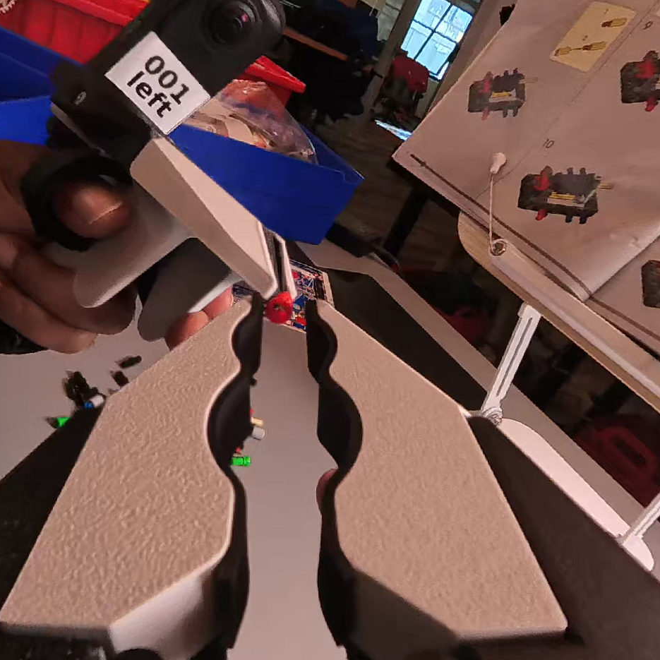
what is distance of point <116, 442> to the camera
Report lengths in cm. 8.5
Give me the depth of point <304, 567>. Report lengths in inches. 12.2
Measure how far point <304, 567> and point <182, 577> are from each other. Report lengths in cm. 26.6
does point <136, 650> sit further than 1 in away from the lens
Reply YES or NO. YES
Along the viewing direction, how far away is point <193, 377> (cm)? 10.1
